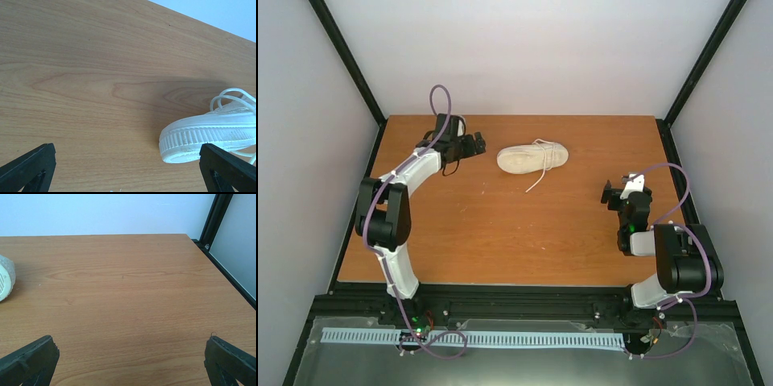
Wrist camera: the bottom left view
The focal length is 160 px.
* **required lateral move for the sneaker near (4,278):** Left
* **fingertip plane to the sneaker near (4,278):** 0.129 m
